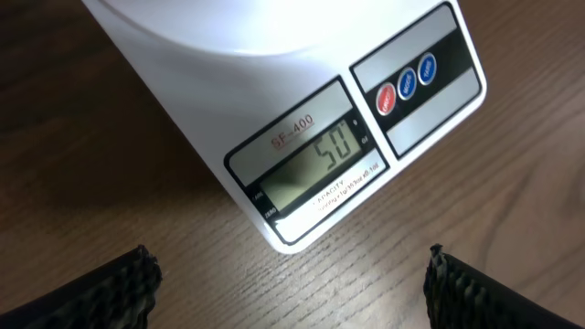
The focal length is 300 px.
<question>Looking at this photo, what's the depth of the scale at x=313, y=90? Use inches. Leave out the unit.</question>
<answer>5.4</answer>
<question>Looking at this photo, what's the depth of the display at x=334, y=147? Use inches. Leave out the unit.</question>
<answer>5.7</answer>
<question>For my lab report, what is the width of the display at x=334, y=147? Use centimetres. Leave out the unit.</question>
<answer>1.7</answer>
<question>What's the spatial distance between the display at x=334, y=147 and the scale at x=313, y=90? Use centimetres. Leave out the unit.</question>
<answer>2.9</answer>
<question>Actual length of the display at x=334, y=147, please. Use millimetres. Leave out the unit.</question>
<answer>51</answer>
